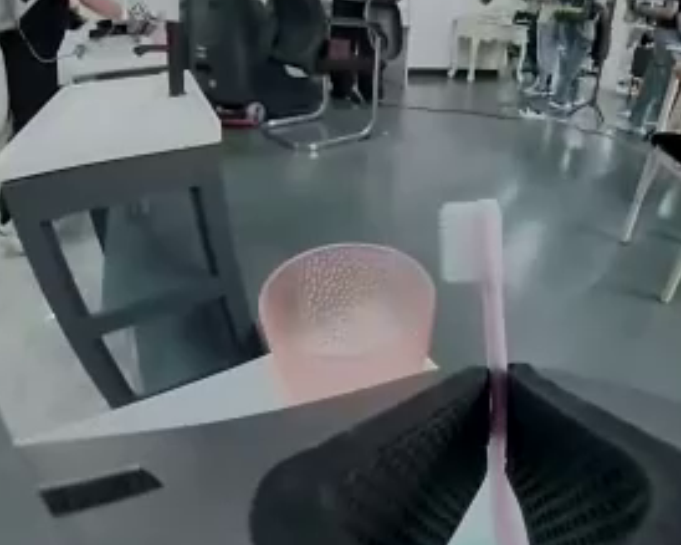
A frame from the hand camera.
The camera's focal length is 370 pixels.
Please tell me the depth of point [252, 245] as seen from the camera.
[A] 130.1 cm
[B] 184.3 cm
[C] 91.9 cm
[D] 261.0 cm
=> [A]
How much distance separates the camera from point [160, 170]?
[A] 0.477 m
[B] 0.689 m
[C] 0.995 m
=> [B]
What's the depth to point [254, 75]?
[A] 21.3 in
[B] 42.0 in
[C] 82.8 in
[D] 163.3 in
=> [C]
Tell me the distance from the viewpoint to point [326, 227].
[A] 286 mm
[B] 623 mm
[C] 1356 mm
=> [C]
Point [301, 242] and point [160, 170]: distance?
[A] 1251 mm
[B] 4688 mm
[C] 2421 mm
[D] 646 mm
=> [D]
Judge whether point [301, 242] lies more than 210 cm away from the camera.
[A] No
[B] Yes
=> [A]
